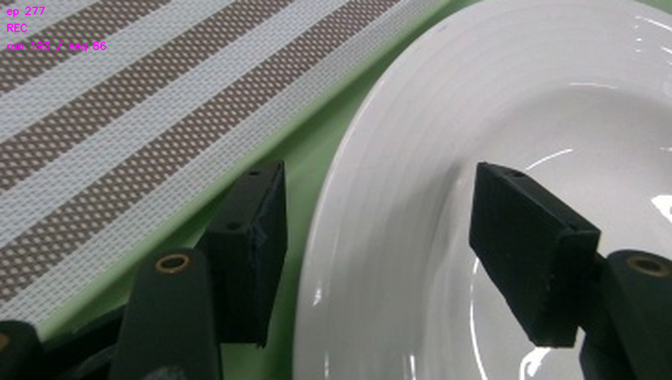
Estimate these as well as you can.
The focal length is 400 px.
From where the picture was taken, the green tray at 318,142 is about 125 mm away.
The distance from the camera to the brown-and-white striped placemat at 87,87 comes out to 115 mm.
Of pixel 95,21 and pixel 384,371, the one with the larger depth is pixel 95,21.
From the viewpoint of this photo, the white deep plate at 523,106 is 121 mm away.
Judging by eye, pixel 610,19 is 146 mm from the camera.
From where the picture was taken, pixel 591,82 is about 134 mm away.
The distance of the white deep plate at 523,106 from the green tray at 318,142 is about 64 mm.
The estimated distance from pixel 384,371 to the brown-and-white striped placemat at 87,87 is 111 mm.
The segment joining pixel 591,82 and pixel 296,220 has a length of 110 mm.
